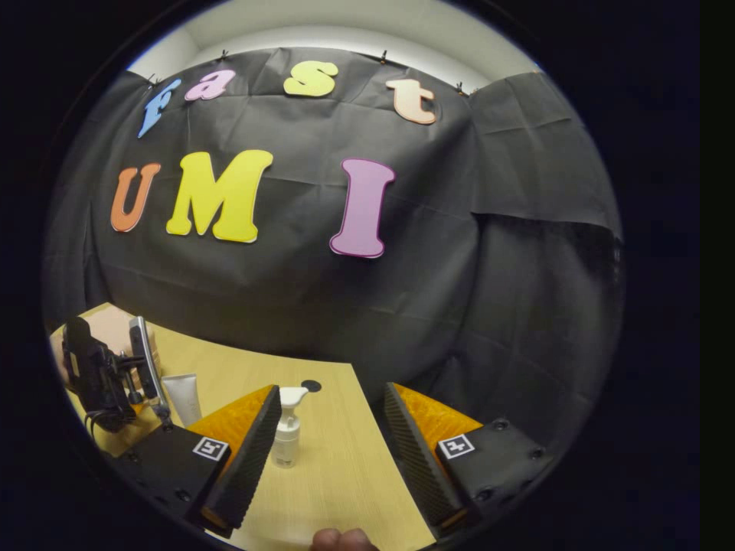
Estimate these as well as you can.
Question: What is the depth value of pixel (289, 287)? Tell me briefly.
Answer: 71 cm or so.

Question: Is pixel (289, 463) in front of pixel (285, 213), as seen from the camera? True or false?
Answer: True

Question: What distance is pixel (309, 146) from the camera at? Tell me briefly.
Answer: 65 cm from the camera.

Question: Which is nearer to the camera, would you say: pixel (442, 339) or pixel (265, 375)? Answer in a sentence.
Answer: Pixel (265, 375) is the nearer one.

Question: Checking: how far is pixel (396, 138) from my camera right now? Answer in a sentence.
Answer: The depth is 71 cm.

Question: Length of the straight line joining pixel (309, 146) and pixel (285, 213)? Tell me briefly.
Answer: About 25 cm.

Question: What is the direct line distance between pixel (442, 339) and pixel (289, 463)? Tell me briefly.
Answer: About 70 cm.

Question: Estimate, in the real 3D scene, the distance from pixel (396, 138) to pixel (265, 375). Tell me briefly.
Answer: roughly 92 cm

